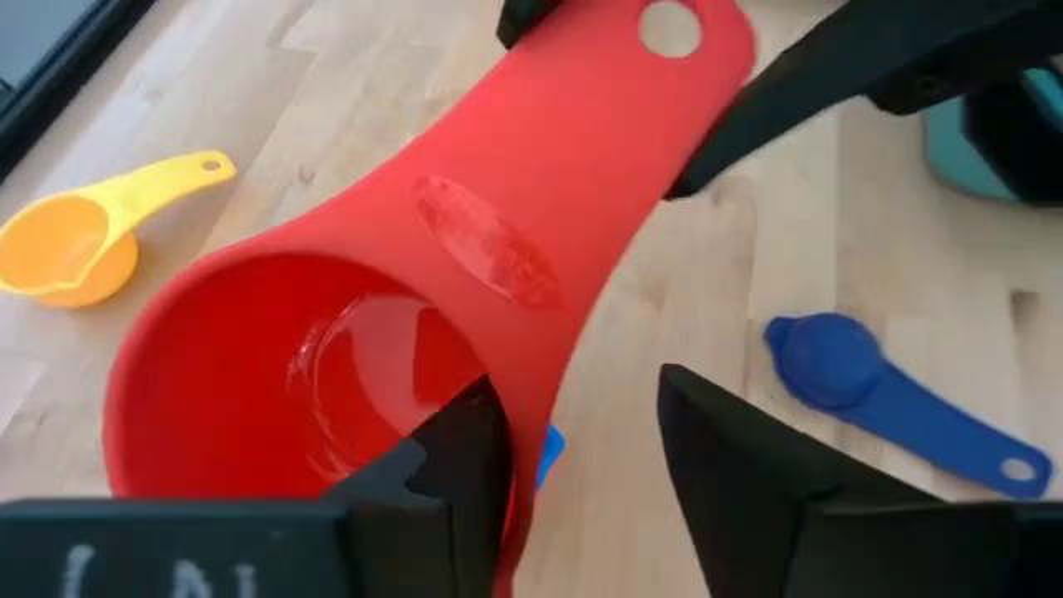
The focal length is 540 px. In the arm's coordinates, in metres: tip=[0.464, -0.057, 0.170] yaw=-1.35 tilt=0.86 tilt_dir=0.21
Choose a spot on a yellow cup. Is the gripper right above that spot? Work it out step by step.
Yellow cup: pixel (68, 241)
Spot straight below the gripper: (585, 397)
Offset right in the image ≈ -0.284 m
Offset up in the image ≈ 0.148 m
Image right, in the arm's axes = (cos(yaw), sin(yaw)) = (cos(-1.35), sin(-1.35)) = (0.219, -0.976)
Image up, in the arm's axes = (-sin(yaw), cos(yaw)) = (0.976, 0.219)
Move = offset right * image right + offset up * image up = -0.284 * (0.219, -0.976) + 0.148 * (0.976, 0.219) = (0.082, 0.310) m
Goal = tip + move = (0.464, -0.057) + (0.082, 0.310) = (0.546, 0.253) m
Length of the move = sqrt(0.082^2 + 0.310^2) = 0.321 m
Lined up (within 0.02 m)? 0.321 >= 0.02, so no
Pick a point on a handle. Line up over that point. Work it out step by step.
Handle: pixel (135, 193)
Spot straight below the gripper: (585, 397)
Offset right in the image ≈ -0.240 m
Offset up in the image ≈ 0.169 m
Image right, in the arm's axes = (cos(yaw), sin(yaw)) = (cos(-1.35), sin(-1.35)) = (0.219, -0.976)
Image up, in the arm's axes = (-sin(yaw), cos(yaw)) = (0.976, 0.219)
Move = offset right * image right + offset up * image up = -0.240 * (0.219, -0.976) + 0.169 * (0.976, 0.219) = (0.112, 0.271) m
Goal = tip + move = (0.464, -0.057) + (0.112, 0.271) = (0.576, 0.214) m
Length of the move = sqrt(0.112^2 + 0.271^2) = 0.293 m
Lined up to begin with (within 0.02 m)? 0.293 >= 0.02, so no
